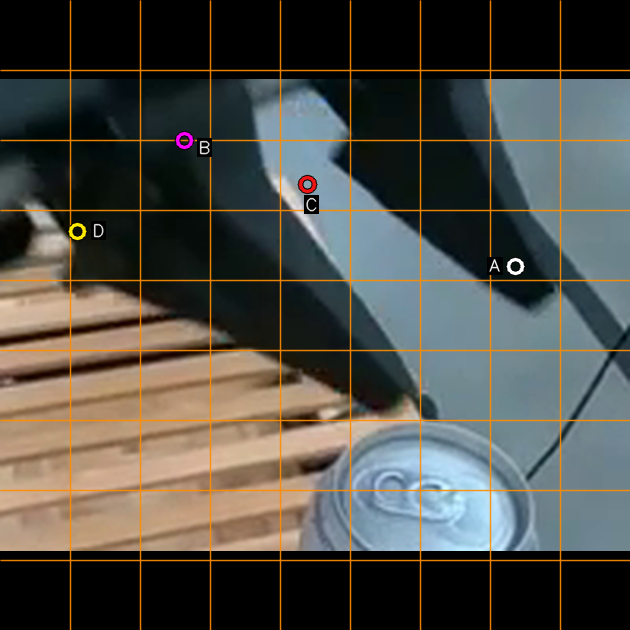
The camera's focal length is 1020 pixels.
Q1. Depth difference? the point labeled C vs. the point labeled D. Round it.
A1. approx. 87 inches

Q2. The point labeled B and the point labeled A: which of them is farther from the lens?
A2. the point labeled A

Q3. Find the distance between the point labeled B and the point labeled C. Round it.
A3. approx. 88 inches

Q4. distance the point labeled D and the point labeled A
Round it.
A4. approx. 4 inches

